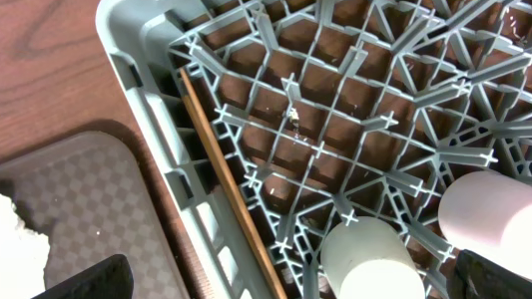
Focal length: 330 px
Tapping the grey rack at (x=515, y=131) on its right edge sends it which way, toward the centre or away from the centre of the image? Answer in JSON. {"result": "toward the centre"}
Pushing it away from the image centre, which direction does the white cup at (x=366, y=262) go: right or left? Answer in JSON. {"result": "right"}
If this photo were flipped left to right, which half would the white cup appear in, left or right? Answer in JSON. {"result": "left"}
